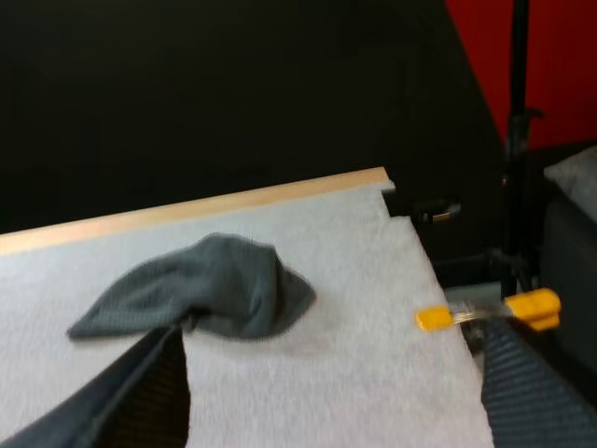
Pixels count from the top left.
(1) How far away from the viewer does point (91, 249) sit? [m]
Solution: 0.74 m
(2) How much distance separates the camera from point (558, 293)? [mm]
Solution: 1004 mm
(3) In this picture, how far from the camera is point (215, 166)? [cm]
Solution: 101 cm
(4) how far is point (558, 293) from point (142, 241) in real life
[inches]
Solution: 28 in
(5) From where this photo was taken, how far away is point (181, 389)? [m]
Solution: 0.11 m
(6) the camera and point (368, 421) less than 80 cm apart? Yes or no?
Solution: yes
